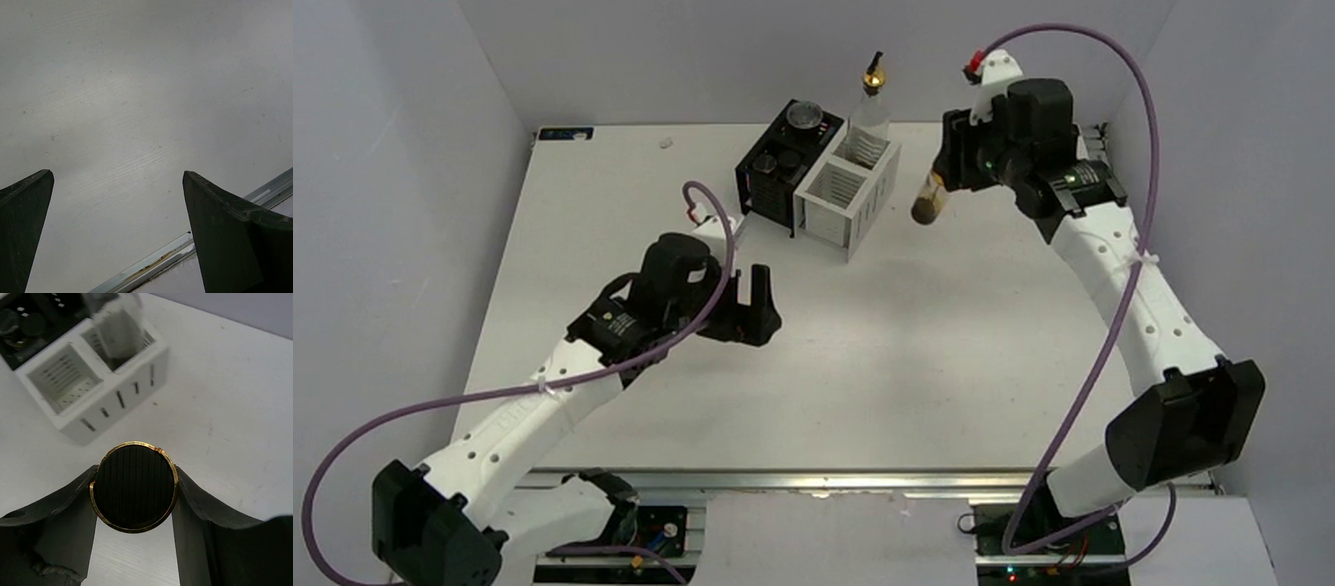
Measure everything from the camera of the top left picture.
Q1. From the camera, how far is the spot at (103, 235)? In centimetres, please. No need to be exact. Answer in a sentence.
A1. From the viewpoint of this photo, the spot at (103, 235) is 31 cm away.

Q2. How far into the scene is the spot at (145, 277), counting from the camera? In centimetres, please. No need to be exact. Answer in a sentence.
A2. From where the picture was taken, the spot at (145, 277) is about 34 cm away.

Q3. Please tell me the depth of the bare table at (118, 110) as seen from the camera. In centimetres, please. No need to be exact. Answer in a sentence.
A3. Looking through the camera, the bare table at (118, 110) is about 32 cm away.

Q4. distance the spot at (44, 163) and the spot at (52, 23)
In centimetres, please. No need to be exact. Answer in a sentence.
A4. Between the spot at (44, 163) and the spot at (52, 23), the distance is 17 cm.

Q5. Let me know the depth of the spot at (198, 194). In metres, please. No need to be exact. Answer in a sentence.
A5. The distance between the lens and the spot at (198, 194) is 0.12 m.

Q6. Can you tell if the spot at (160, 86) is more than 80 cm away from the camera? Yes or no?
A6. no

